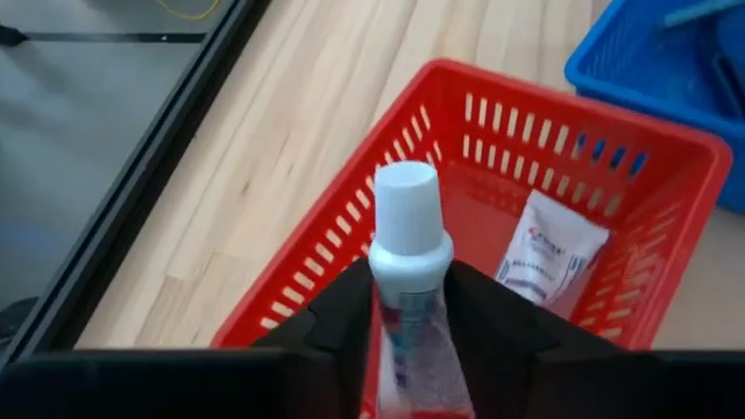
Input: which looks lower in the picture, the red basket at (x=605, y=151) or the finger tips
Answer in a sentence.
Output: In the picture, the finger tips appear lower than the red basket at (x=605, y=151).
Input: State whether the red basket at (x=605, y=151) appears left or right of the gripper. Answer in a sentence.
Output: To bring the tool in line with the red basket at (x=605, y=151), nudge it right.
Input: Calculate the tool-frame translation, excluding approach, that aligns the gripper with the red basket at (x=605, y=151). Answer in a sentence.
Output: To center the red basket at (x=605, y=151) on the tool axis, the gripper moves 7.5 centimetres right and 2.9 centimetres up.
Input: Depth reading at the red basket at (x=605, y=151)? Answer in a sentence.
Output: The depth of the red basket at (x=605, y=151) is 13.9 centimetres.
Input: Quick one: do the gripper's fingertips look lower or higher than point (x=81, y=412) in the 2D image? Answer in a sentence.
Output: In the 2D image, the gripper's fingertips appear higher than point (x=81, y=412).
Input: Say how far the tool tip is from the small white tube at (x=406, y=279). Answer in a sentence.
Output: From the fingertips, the distance to the small white tube at (x=406, y=279) comes to 2.1 centimetres.
